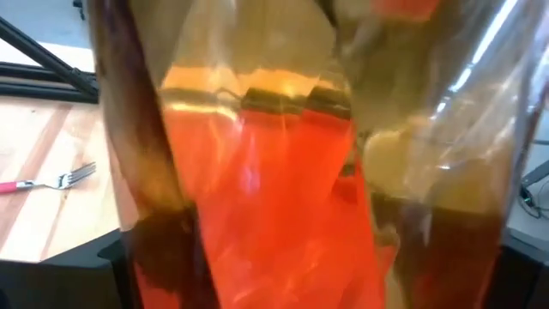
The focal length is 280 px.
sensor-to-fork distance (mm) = 415
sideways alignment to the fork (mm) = left 327
